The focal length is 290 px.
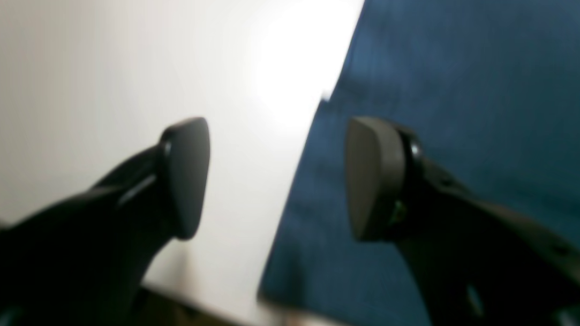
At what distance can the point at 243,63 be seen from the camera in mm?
223

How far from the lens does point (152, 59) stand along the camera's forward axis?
0.22 metres

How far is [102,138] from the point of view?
0.21m

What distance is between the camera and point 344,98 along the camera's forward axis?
21.8 centimetres

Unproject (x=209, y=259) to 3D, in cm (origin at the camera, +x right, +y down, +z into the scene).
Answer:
(-5.6, 6.6, 20.0)

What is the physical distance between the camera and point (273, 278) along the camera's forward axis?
197 millimetres

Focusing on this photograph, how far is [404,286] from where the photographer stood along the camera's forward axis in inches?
7.65

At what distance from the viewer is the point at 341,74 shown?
221 millimetres

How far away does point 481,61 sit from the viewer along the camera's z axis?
0.737 ft

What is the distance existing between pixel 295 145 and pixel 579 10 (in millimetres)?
254

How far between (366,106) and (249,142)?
91 mm

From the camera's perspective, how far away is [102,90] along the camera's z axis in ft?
0.72

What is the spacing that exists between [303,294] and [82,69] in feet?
0.78

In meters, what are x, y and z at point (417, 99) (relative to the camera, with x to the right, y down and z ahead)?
(0.096, -0.048, 0.220)

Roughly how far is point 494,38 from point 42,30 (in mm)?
365

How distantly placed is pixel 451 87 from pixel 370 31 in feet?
0.24

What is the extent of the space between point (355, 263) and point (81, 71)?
253mm

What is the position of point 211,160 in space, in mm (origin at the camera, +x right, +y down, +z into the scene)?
(-57, -2, 212)
